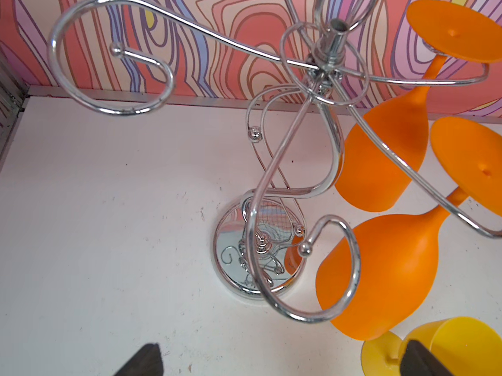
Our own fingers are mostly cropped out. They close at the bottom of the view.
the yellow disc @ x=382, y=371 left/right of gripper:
right
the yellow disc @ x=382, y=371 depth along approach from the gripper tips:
192 millimetres
